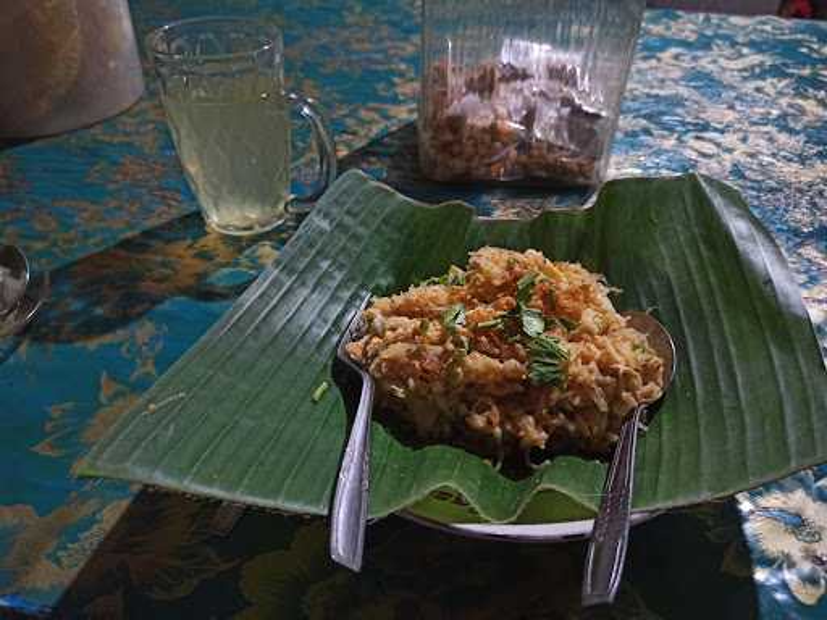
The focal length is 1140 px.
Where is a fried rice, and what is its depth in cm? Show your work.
Pixel: (509, 357)
Edges: (354, 341), (661, 373)
Size in the image = √((661 − 354)² + (373 − 341)²) = 309 px
Physical size ≈ 17.0 cm
Distance = focal length × physical size / size in the image = 1140 × 17.0 / 309 = 62.7 cm
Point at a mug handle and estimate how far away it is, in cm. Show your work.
Pixel: (322, 150)
Edges: (309, 210), (314, 100)
Size in the image = √((314 − 309)² + (210 − 100)²) = 110 px
Physical size ≈ 8.6 cm
Distance = focal length × physical size / size in the image = 1140 × 8.6 / 110 = 89.1 cm
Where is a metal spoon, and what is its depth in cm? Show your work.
Pixel: (621, 483)
Edges: (595, 603), (656, 322)
Size in the image = √((656 − 595)² + (603 − 322)²) = 288 px
Physical size ≈ 13.4 cm
Distance = focal length × physical size / size in the image = 1140 × 13.4 / 288 = 53.0 cm
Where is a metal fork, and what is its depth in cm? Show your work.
Pixel: (352, 462)
Edges: (346, 565), (369, 294)
Size in the image = √((369 − 346)² + (565 − 294)²) = 272 px
Physical size ≈ 13.2 cm
Distance = focal length × physical size / size in the image = 1140 × 13.2 / 272 = 55.3 cm
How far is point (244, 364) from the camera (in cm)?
65.2
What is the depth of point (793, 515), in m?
0.618
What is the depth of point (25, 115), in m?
1.030
